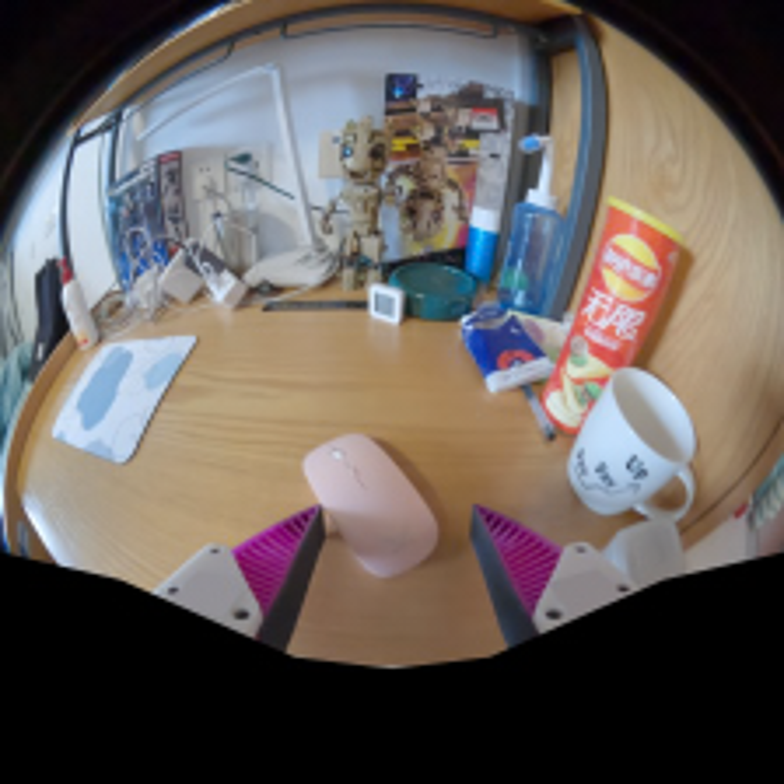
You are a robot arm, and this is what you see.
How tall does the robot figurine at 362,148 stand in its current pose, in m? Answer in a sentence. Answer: It stands 0.239 m high.
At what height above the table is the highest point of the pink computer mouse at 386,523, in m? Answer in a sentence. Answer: It reaches 0.016 m.
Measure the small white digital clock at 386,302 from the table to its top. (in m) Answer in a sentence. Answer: I'd say 0.041 m.
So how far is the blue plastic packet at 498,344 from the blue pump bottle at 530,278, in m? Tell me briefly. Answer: Close to 0.127 m.
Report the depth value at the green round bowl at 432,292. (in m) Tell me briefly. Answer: Close to 0.388 m.
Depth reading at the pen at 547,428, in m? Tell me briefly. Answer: About 0.259 m.
